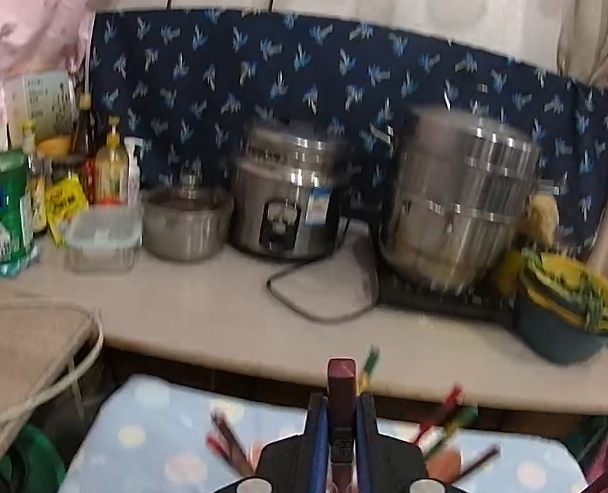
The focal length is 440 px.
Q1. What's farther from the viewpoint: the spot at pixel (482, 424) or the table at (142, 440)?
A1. the spot at pixel (482, 424)

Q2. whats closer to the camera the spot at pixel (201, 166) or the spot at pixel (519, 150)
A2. the spot at pixel (519, 150)

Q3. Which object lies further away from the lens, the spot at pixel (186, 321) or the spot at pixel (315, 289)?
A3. the spot at pixel (315, 289)

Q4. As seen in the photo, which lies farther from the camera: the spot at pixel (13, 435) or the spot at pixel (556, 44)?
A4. the spot at pixel (556, 44)

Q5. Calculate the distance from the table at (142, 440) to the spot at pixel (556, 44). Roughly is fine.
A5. 1.35 metres

